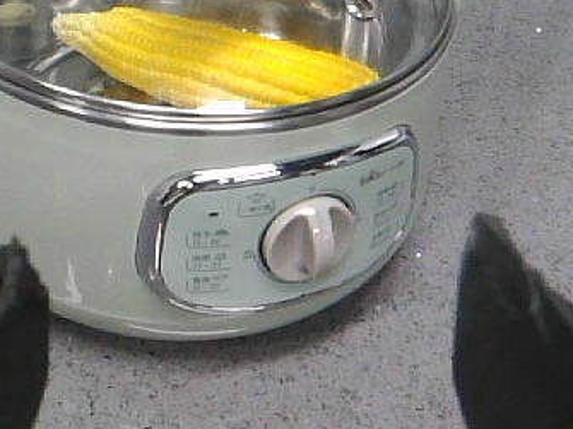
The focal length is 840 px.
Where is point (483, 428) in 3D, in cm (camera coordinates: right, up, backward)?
(2.4, -2.6, -10.6)

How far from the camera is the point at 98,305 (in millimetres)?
348

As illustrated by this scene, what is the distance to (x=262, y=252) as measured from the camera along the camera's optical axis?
322 millimetres

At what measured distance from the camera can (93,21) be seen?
0.419 metres

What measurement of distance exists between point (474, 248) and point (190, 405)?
0.274m

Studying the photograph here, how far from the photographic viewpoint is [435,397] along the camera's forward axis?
1.255 ft

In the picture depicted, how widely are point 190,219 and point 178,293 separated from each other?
3.7cm

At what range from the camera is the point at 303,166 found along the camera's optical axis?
30.8cm

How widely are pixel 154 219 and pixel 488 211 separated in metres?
0.231

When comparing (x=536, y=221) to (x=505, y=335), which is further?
(x=536, y=221)

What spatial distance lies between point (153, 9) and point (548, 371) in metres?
0.368

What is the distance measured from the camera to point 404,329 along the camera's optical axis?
0.409 m

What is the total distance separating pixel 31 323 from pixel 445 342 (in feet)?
1.059

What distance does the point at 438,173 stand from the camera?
0.496 meters

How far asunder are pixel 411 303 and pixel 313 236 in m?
0.119

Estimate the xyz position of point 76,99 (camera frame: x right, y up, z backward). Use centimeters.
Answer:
(-7.4, 4.0, -29.0)

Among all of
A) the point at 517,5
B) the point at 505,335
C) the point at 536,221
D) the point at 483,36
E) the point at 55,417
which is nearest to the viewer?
the point at 505,335

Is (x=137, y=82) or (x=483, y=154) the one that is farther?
(x=483, y=154)

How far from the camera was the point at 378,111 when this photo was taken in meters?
0.317

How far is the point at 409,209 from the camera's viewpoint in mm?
369

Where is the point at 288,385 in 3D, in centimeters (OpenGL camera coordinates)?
(0.1, -7.4, -37.9)

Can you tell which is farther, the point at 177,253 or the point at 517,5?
the point at 517,5

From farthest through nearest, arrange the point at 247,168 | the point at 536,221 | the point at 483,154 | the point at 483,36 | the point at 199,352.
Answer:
1. the point at 483,36
2. the point at 483,154
3. the point at 536,221
4. the point at 199,352
5. the point at 247,168
